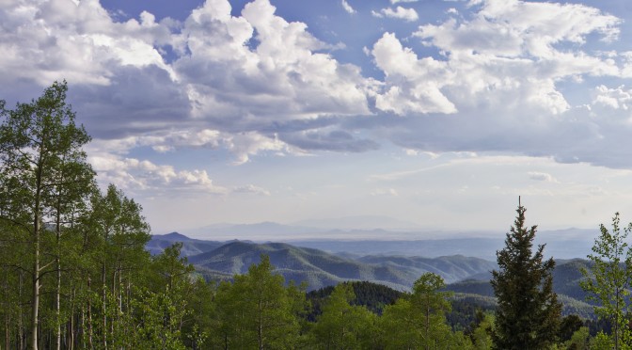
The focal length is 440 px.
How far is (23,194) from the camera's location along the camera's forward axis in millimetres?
21156

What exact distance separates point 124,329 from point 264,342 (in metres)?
24.2

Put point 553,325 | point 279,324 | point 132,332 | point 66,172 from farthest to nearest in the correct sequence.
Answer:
point 279,324 > point 553,325 > point 66,172 > point 132,332

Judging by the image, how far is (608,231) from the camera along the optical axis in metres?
25.4

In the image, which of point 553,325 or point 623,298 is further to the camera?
point 553,325

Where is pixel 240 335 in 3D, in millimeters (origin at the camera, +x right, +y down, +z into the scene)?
(-7565, 16022, 43906)

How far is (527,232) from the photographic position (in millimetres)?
31906

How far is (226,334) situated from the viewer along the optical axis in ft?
185

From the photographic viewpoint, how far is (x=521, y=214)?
32.8m

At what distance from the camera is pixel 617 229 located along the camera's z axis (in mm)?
25422

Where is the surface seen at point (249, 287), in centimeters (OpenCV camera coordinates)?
(-674, 1143, 4469)

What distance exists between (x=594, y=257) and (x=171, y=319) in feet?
76.5

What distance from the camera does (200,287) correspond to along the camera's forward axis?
2084 inches

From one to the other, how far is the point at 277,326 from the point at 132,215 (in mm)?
17476

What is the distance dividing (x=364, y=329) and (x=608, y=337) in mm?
41161

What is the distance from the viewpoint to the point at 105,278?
4138cm

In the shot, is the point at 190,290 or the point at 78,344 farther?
the point at 78,344

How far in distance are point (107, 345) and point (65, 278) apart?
40.4 feet

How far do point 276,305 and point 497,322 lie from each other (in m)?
21.5

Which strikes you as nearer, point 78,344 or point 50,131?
point 50,131

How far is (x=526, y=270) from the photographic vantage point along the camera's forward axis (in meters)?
30.8

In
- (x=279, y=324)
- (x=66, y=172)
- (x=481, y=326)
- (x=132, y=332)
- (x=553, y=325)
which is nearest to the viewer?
(x=132, y=332)

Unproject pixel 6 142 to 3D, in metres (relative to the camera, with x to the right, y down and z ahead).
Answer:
(-14.59, -1.53, 20.69)
